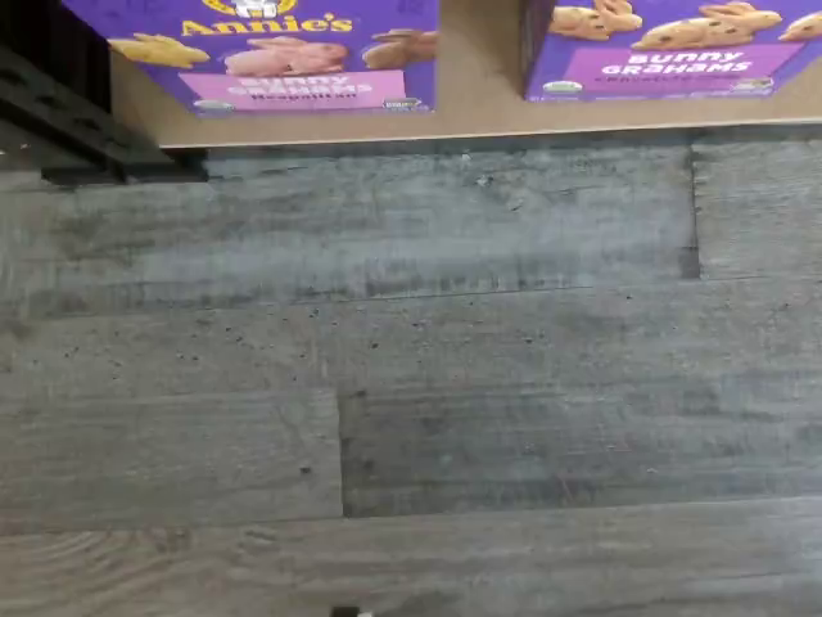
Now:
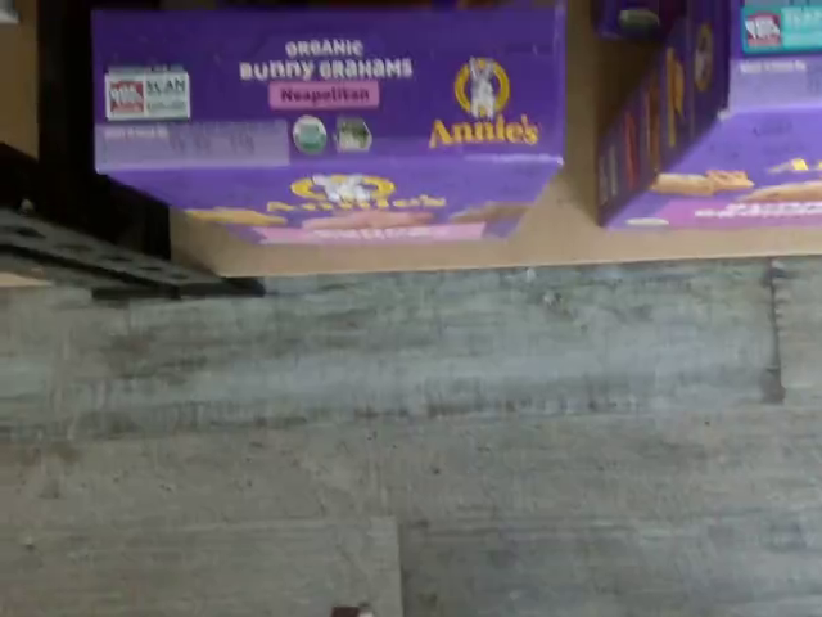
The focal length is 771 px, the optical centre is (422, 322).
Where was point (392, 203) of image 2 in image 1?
[301, 26]
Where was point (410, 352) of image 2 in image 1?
[349, 234]
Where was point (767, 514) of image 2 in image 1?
[683, 382]
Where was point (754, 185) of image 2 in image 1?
[642, 22]
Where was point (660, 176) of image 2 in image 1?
[555, 9]
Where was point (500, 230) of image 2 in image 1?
[422, 92]
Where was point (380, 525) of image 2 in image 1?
[321, 396]
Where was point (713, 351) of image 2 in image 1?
[635, 230]
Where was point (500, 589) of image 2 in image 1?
[433, 454]
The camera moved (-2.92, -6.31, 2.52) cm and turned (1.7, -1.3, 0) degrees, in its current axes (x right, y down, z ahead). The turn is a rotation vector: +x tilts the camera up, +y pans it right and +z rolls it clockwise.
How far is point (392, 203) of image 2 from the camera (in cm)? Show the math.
In image 1: (301, 26)
Lens distortion: small
Corrected for the turn = (301, 26) rotated by (-1.7, 1.3, 0) degrees = (320, 53)
Shift in y = 53 - 203 = -150 px
Pixels from centre = 53 - 322 = -269 px
Depth = (focal length × move down - pixels from centre × move ahead) / shift = (771 × (-6.31) - (-269) × 2.52) / (-150) = (-4865.01 - (-677.88)) / (-150) = -4187.13 / (-150) = 27.9 cm
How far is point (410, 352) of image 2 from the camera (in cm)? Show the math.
In image 1: (349, 234)
Lens distortion: small
Corrected for the turn = (349, 234) rotated by (-1.7, 1.3, 0) degrees = (367, 257)
Shift in y = 257 - 352 = -95 px
Pixels from centre = 257 - 322 = -65 px
Depth = (focal length × move down - pixels from centre × move ahead) / shift = (771 × (-6.31) - (-65) × 2.52) / (-95) = (-4865.01 - (-163.8)) / (-95) = -4701.21 / (-95) = 49.5 cm
